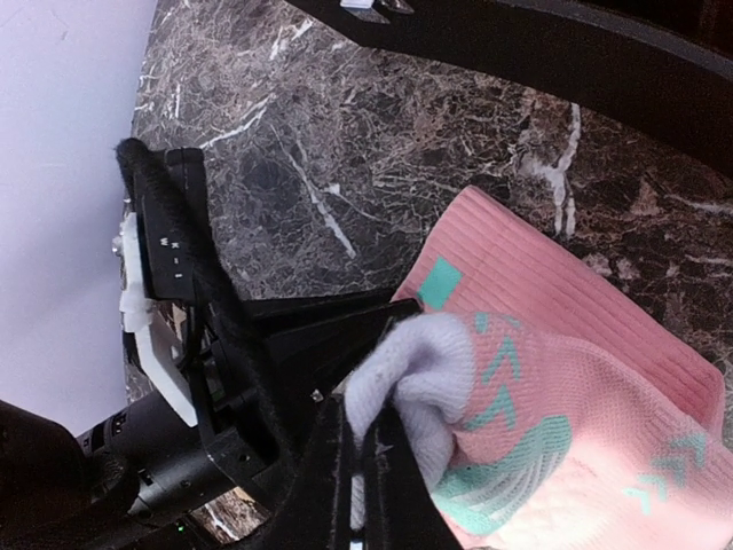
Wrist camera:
distance camera to the surface at (x=688, y=293) = 11.7 centimetres
camera-to-surface at (x=109, y=521) distance = 11.0 centimetres
true distance the surface at (x=641, y=315) to the surface at (x=620, y=127) = 7.8 centimetres
depth reading for the surface at (x=641, y=315) = 13.0 centimetres
